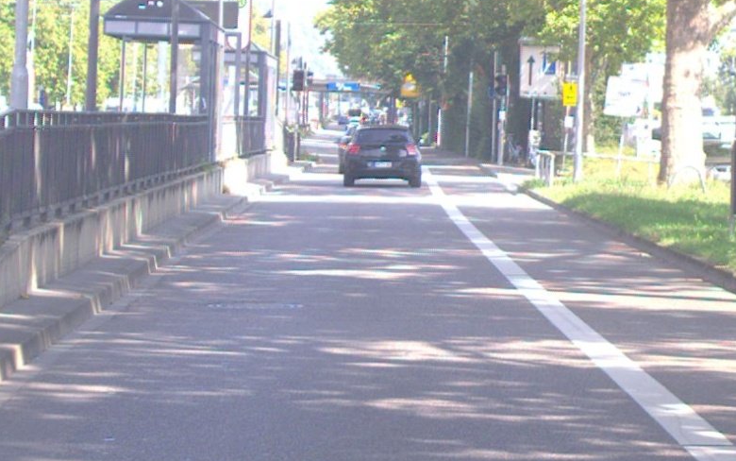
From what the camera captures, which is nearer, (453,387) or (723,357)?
(453,387)

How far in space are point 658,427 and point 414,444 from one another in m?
1.41

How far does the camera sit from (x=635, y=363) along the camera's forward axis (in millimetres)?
19090

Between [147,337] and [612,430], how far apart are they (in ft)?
20.9

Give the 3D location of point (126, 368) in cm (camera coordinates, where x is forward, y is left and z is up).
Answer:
(1845, 137, -78)

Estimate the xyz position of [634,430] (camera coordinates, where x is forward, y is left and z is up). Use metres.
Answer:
(15.20, -1.25, -0.93)

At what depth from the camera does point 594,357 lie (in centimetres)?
1977

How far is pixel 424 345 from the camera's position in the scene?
807 inches

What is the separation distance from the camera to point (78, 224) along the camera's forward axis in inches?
1043

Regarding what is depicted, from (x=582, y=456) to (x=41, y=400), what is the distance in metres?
3.68

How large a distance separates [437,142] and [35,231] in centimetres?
4893

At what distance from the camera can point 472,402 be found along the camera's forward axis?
1646 cm

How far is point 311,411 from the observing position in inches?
625

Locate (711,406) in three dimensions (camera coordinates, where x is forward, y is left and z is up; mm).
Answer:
(16383, -1743, -882)

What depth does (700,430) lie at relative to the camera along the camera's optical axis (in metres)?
15.2

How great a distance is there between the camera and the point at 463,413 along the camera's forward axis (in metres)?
15.9

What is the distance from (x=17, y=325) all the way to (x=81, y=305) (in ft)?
7.68

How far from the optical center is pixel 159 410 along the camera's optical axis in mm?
15959

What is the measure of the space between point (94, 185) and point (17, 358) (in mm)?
11806
